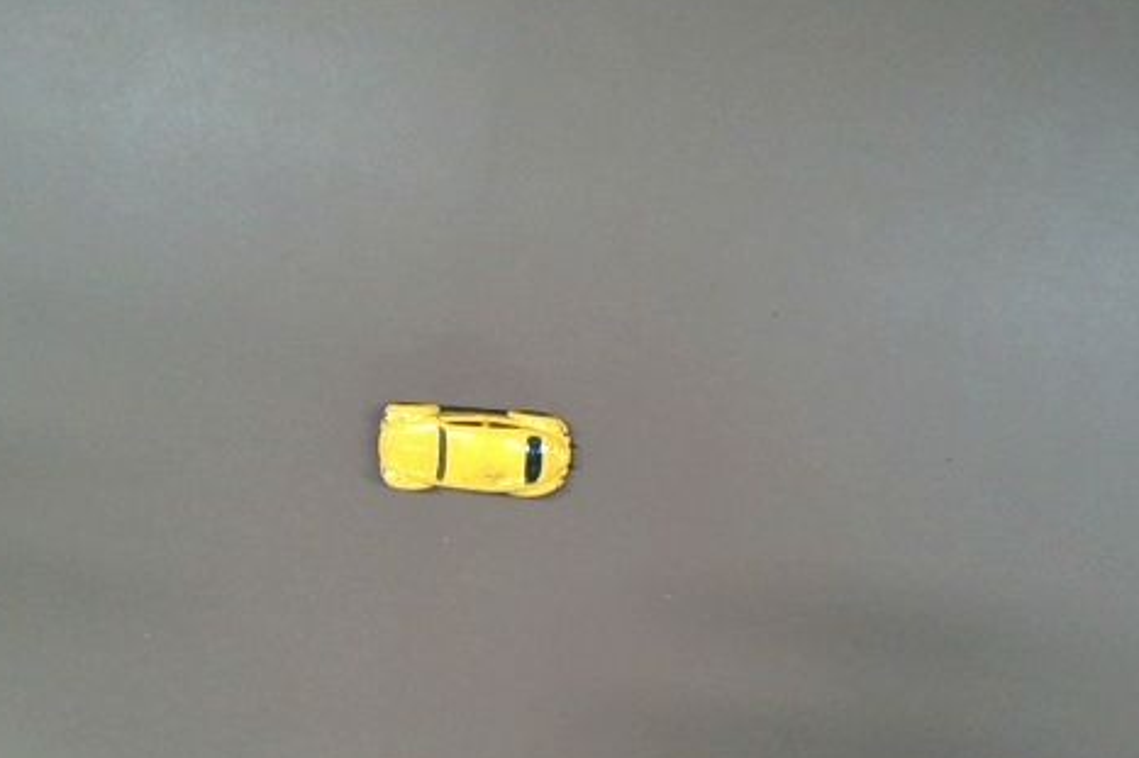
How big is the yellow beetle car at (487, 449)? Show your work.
Real size ≈ 10.4 cm
Edges: (378, 443), (570, 455)
Apparent size = √((570 − 378)² + (455 − 443)²) = 192 px
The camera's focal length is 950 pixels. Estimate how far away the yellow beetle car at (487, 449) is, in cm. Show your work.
Distance from the camera = focal length × real size / apparent size = 950 × 10.4 / 192 = 51.5 cm
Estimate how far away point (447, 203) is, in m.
0.51
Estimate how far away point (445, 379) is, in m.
0.53
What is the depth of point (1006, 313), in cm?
50.9
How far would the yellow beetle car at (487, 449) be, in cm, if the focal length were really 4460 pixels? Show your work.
Distance from the camera = focal length × real size / apparent size = 4460 × 10.4 / 192 = 241.6 cm
